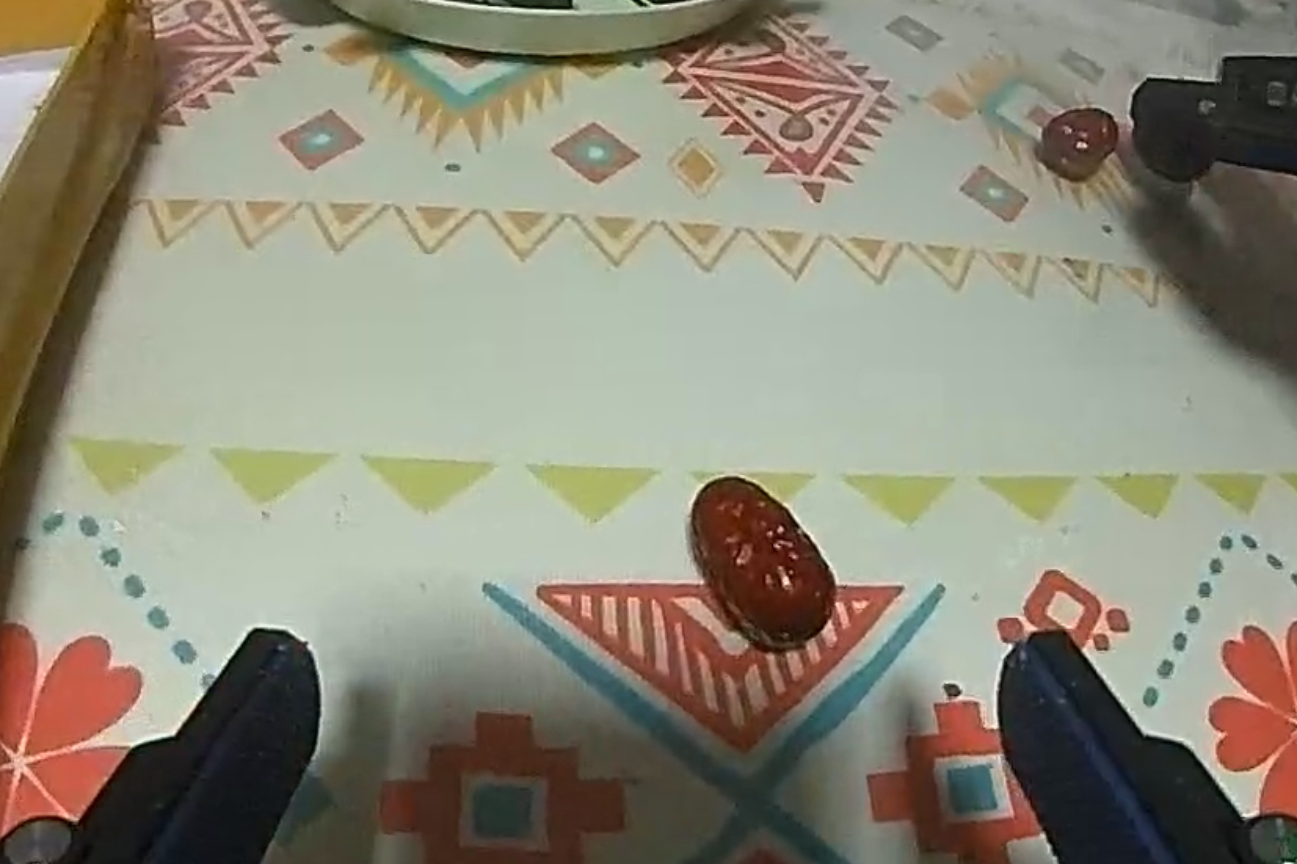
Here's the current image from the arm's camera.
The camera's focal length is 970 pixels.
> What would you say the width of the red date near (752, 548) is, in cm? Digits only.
1.8
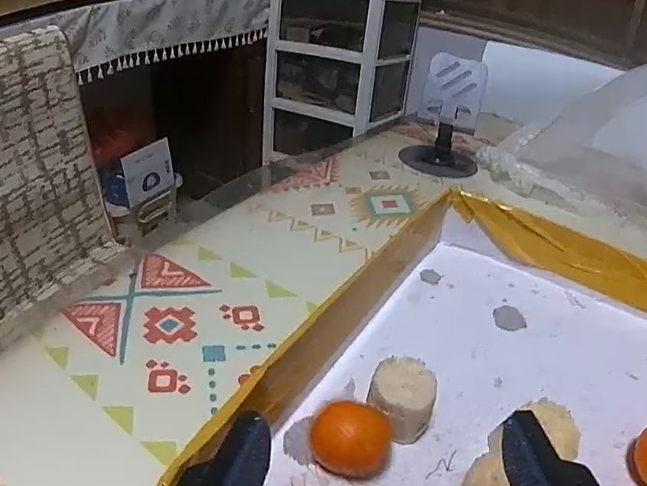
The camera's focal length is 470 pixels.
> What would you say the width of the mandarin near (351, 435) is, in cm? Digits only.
3.2
